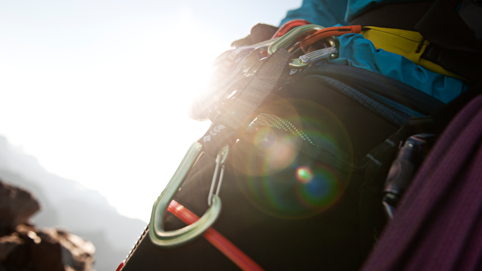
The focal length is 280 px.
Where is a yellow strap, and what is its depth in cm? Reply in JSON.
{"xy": [404, 46], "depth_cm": 29.1}
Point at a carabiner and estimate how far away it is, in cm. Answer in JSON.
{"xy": [168, 197], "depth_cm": 24.7}
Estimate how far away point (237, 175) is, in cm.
24.9
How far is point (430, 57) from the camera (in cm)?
26.6
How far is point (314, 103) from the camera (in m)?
0.260
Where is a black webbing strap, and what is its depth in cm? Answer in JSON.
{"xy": [247, 103], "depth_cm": 26.0}
